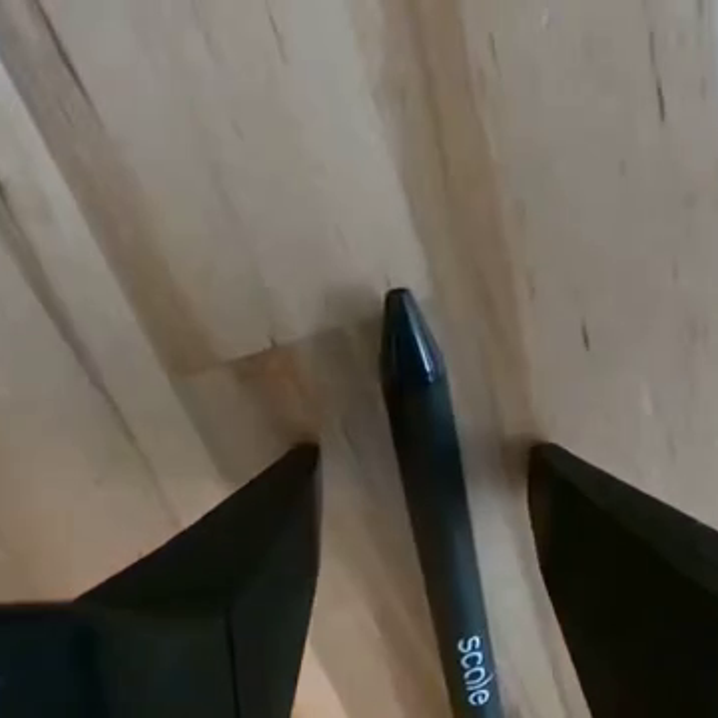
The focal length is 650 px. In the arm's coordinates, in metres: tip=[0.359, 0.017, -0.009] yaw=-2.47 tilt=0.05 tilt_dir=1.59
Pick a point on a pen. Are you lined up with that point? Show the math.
Pen: pixel (425, 463)
Where the gripper would land: (431, 470)
Offset right in the picture ≈ -0.001 m
Offset up in the picture ≈ 0.006 m
Picture right, in the arm's axes = (cos(yaw), sin(yaw)) = (cos(-2.47), sin(-2.47)) = (-0.783, -0.622)
Picture up, in the arm's axes = (-sin(yaw), cos(yaw)) = (0.622, -0.783)
Move = offset right · picture right + offset up · picture up = -0.001 · (-0.783, -0.622) + 0.006 · (0.622, -0.783) = (0.005, -0.004) m
Target = tip + move = (0.359, 0.017) + (0.005, -0.004) = (0.364, 0.013) m
Distance to move = √(0.005² + (-0.004)²) = 0.006 m
Lined up (within 0.02 m)? 0.006 < 0.02, so yes
